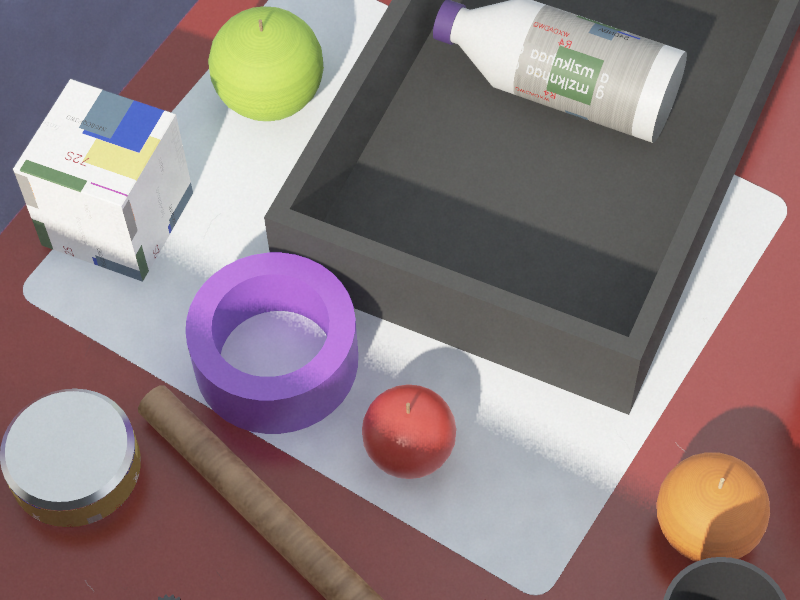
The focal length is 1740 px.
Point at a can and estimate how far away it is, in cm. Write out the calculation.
Position in the image: (70, 457)
Edges: (48, 393), (91, 522)
Size in the image = sqrt((91 - 48)**2 + (522 - 393)**2) = 136 px
True size ~ 8.8 cm
Depth = focal length * true size / size in the image = 1740 * 8.8 / 136 = 112.6 cm
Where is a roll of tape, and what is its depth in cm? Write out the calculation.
Position in the image: (261, 295)
Edges: (260, 254), (285, 432)
Size in the image = sqrt((285 - 260)**2 + (432 - 254)**2) = 180 px
True size ~ 11.8 cm
Depth = focal length * true size / size in the image = 1740 * 11.8 / 180 = 114.1 cm
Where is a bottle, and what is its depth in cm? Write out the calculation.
Position in the image: (568, 62)
Edges: (436, 18), (674, 99)
Size in the image = sqrt((674 - 436)**2 + (99 - 18)**2) = 251 px
True size ~ 17.9 cm
Depth = focal length * true size / size in the image = 1740 * 17.9 / 251 = 124.1 cm
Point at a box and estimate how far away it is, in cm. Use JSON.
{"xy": [105, 179], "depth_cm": 112.4}
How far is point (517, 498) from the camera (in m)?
1.108
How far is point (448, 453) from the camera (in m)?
1.093
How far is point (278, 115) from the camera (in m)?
1.230
